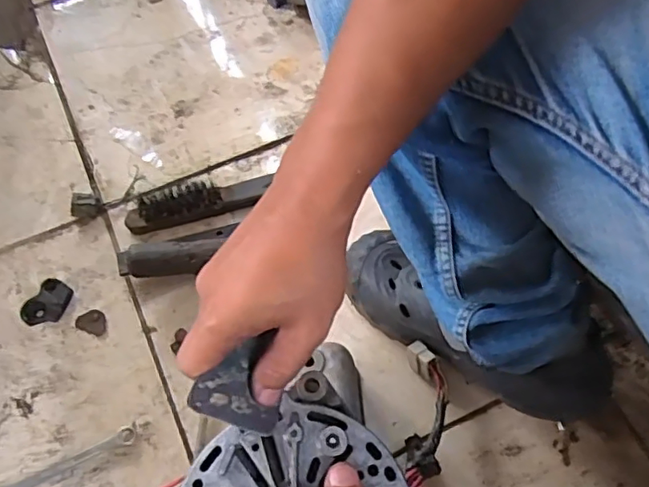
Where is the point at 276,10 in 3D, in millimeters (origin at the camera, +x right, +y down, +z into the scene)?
(-72, -351, 856)

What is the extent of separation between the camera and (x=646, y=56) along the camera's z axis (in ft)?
1.008

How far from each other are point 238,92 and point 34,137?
274mm

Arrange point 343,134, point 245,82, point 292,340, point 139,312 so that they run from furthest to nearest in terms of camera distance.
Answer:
point 245,82
point 139,312
point 292,340
point 343,134

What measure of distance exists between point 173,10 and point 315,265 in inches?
27.86

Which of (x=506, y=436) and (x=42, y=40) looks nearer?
(x=506, y=436)

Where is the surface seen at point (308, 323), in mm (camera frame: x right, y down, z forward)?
(-8, 43, 302)

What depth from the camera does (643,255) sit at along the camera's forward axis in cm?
31.7

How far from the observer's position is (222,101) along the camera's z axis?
2.557ft

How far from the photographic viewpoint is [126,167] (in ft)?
2.373

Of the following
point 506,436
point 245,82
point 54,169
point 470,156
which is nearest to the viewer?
point 470,156

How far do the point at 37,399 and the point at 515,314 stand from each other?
478 millimetres

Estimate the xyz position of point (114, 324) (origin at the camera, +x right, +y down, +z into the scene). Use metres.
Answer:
(-0.230, 0.089, 0.623)

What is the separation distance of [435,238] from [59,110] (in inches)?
22.65

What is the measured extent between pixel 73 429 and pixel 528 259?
0.463 m

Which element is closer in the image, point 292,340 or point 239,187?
point 292,340

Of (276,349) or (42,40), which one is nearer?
(276,349)

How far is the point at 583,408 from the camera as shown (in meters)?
0.531

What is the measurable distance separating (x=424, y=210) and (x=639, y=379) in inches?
13.04

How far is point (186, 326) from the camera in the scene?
620 mm

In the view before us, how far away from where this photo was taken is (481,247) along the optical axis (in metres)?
0.450

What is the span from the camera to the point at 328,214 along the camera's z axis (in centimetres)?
28.8

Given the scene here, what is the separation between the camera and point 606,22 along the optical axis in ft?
1.021
